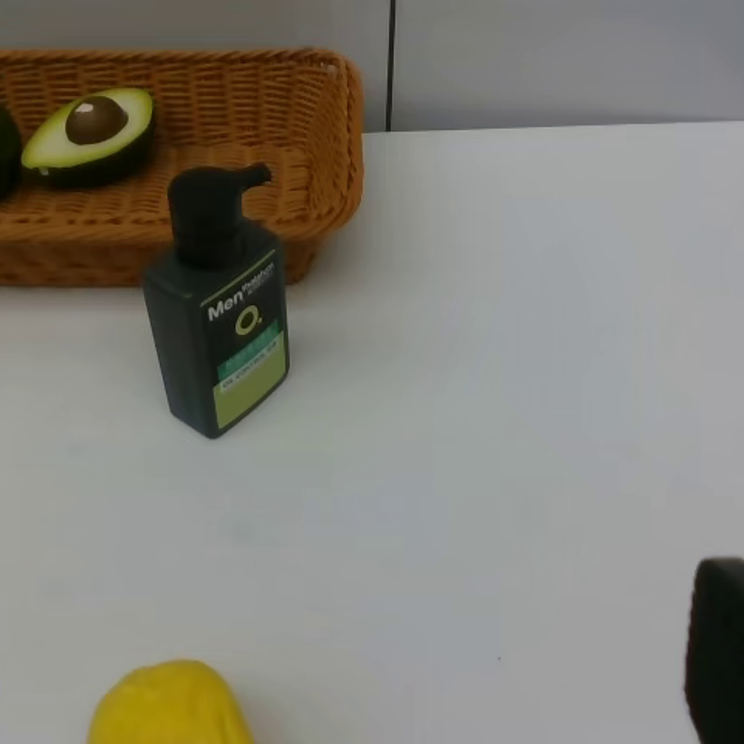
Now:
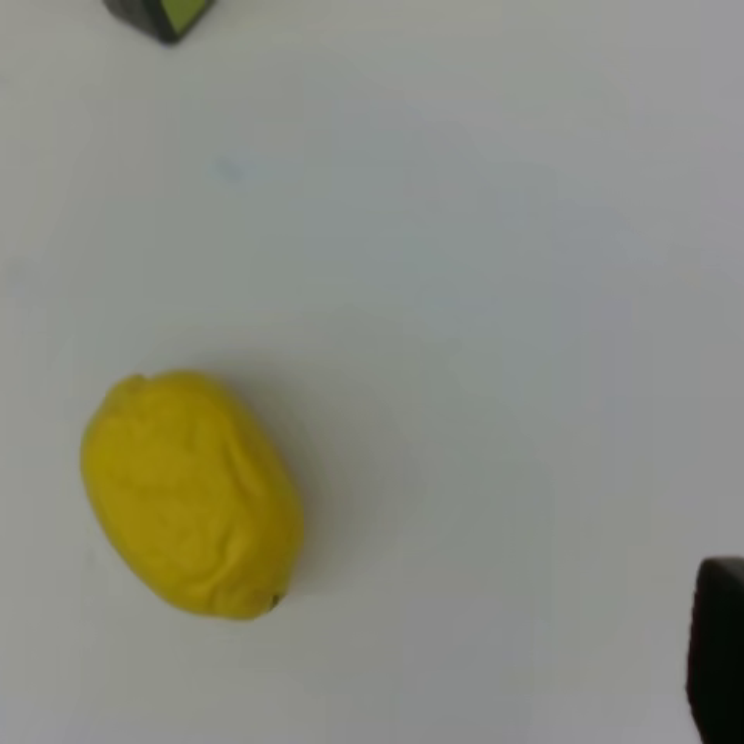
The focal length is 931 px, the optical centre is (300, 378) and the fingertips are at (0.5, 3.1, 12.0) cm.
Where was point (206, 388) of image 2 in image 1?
[209, 672]
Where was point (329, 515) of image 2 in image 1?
out of view
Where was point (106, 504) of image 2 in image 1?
out of view
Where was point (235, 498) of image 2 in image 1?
out of view
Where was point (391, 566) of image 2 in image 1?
out of view
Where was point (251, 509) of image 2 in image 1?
out of view
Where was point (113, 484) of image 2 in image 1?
[121, 736]
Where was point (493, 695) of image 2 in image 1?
out of view
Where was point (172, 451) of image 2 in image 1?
[176, 715]
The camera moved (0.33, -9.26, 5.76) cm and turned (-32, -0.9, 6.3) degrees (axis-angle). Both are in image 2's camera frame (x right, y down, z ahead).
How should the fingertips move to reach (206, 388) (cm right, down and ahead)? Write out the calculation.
Match in image 1: (209, 672)
Lens distortion: small
With the camera's turn undone = (209, 672) rotated by (32, 0.9, -6.3) degrees = (229, 146)
Disparity in y = 146 - 388 = -242 px
Pixels from centre = 146 - 378 = -232 px
Depth = (focal length · move down - pixels from centre · move ahead) / disparity = (931 · (-9.26) - (-232) · 5.76) / (-242) = (-8621.06 - (-1336.32)) / (-242) = -7284.74 / (-242) = 30.1 cm
Right of the camera = (x - centre x) · depth / focal length = (206 - 300) · 30.1 / 931 = -3.0 cm
Down from the camera = (y - centre y) · depth / focal length = (388 - 378) · 30.1 / 931 = 0.3 cm
From the fingertips = (right, down, depth) - fingertips = (-3.0, 0.3, 30.1) - (0.5, 3.1, 12.0) = (-3.5, -2.8, 18.1) cm
Between the fingers? no
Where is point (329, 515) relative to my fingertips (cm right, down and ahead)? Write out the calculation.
Match in image 1: out of view, so can't triangulate
Estimated depth ≈ 32.6 cm
Right of the camera = (x - centre x) · depth / focal length = (329 - 300) · 32.6 / 931 = 1.0 cm
Down from the camera = (y - centre y) · depth / focal length = (515 - 378) · 32.6 / 931 = 4.8 cm
From the fingertips = (right, down, depth) - fingertips = (1.0, 4.8, 32.6) - (0.5, 3.1, 12.0) = (0.5, 1.7, 20.6) cm
Between the fingers? no
